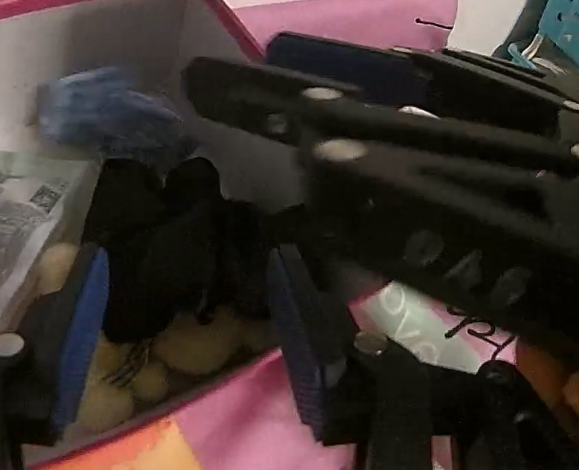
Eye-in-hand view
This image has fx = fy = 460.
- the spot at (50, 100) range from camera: 0.199 m
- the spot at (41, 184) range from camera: 0.184 m
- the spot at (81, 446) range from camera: 0.106 m
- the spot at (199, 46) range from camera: 0.216 m
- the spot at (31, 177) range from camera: 0.186 m
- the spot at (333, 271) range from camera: 0.165 m
